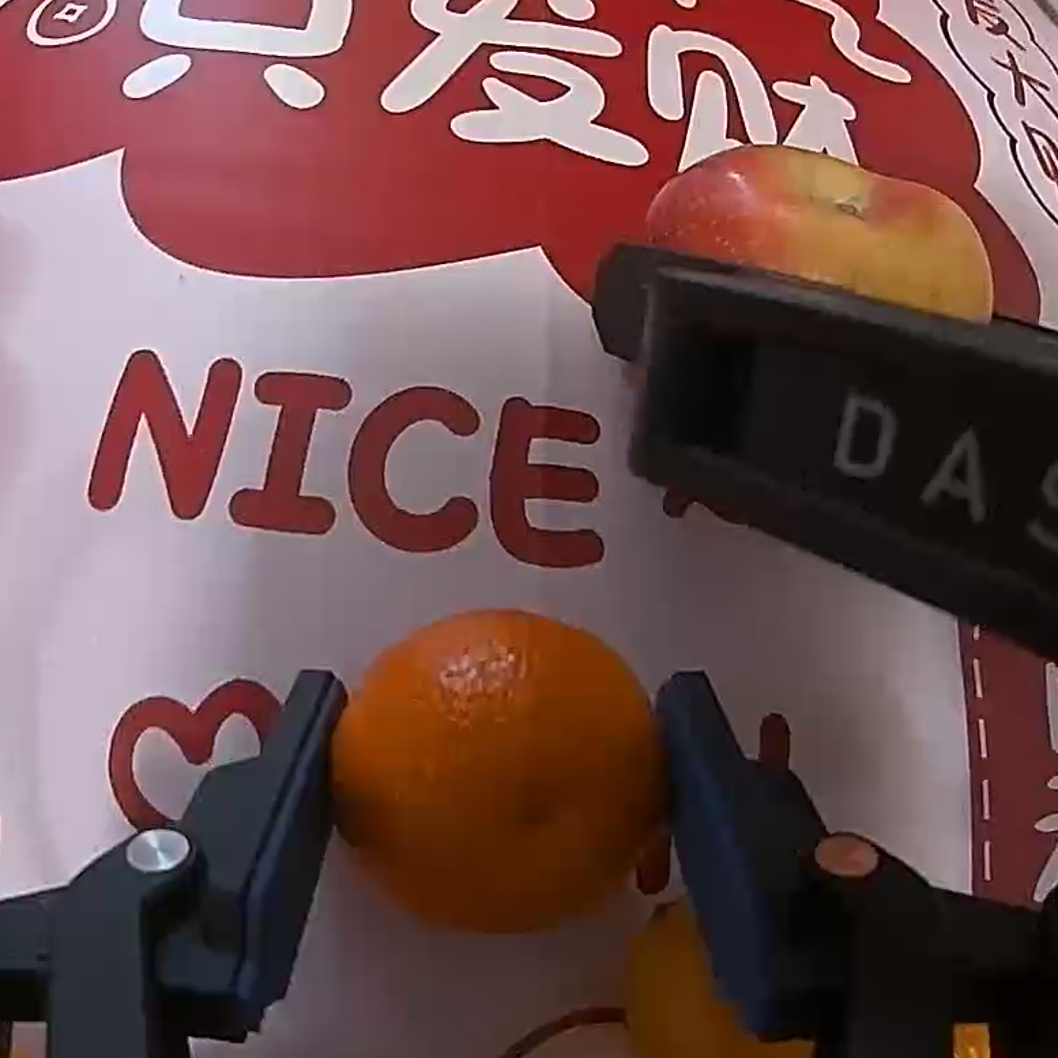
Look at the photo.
**Question:** On the screen, to get to the apple, which vertical direction does the orange at (497,750) need to take?
A. up
B. down
**Answer:** A

**Question:** To end up at the apple, should the orange at (497,750) be nudged left or right?
A. right
B. left
**Answer:** A

**Question:** Is the orange at (497,750) more than 1 inch wide?
A. Yes
B. No
**Answer:** A

